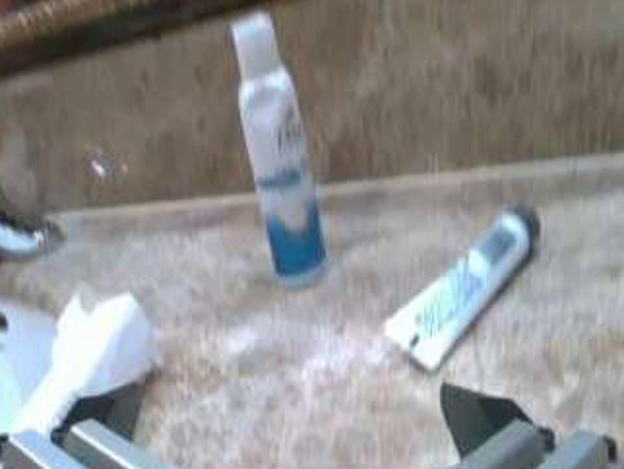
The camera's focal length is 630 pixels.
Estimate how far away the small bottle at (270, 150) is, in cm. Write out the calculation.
True size ≈ 3.8 cm
Opposite edges: (248, 155), (305, 143)
Size in the image = √((305 − 248)² + (155 − 143)²) = 58 px
Depth = focal length × true size ÷ size in the image = 630 × 3.8 ÷ 58 = 41.3 cm
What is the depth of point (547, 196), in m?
0.43
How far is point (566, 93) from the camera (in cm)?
45.1
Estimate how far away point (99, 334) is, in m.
0.36
